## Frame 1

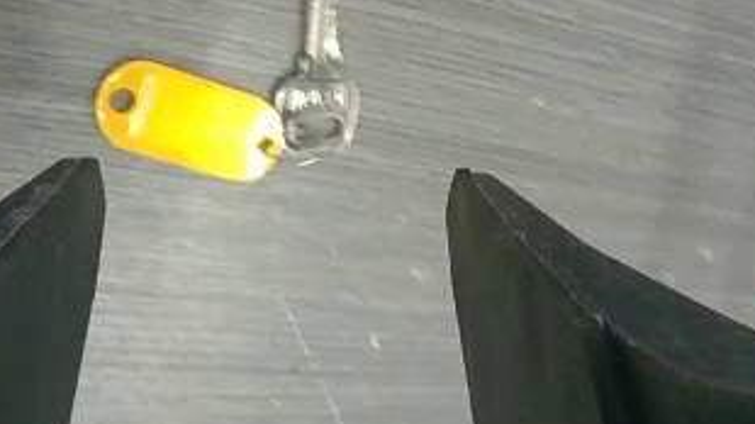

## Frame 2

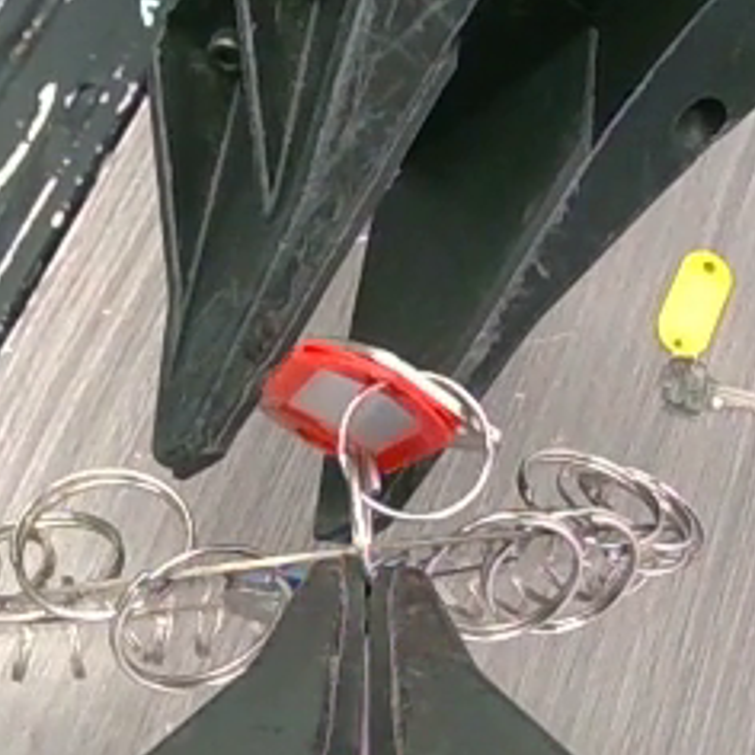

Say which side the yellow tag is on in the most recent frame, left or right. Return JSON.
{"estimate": "right"}
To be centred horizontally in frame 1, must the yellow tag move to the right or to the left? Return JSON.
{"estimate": "right"}
